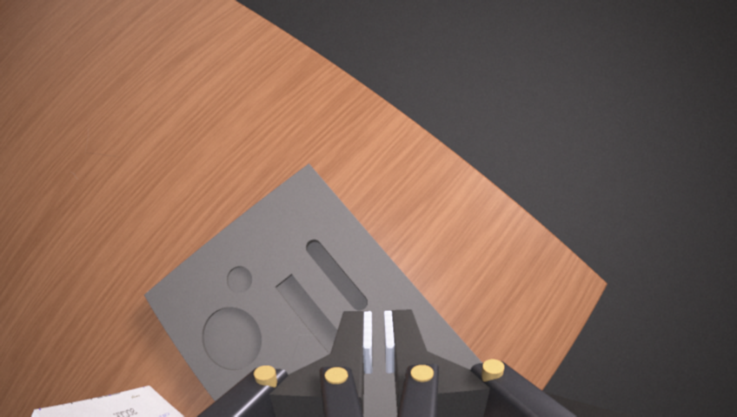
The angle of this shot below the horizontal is 73°.
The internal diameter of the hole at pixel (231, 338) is 4.3 cm.
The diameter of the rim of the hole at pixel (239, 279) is 1.8 cm.
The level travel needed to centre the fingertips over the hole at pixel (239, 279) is 8.8 cm.
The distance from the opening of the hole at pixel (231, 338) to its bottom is 0.4 cm.
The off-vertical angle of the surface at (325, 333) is 90°.
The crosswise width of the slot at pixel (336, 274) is 1.1 cm.
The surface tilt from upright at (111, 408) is 0°.
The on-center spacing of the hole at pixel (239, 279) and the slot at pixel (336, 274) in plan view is 6.6 cm.
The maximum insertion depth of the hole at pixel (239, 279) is 0.3 cm.
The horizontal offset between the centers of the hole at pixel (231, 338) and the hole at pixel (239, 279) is 4.0 cm.
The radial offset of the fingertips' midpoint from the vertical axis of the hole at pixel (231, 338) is 8.9 cm.
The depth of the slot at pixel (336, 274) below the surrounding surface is 0.9 cm.
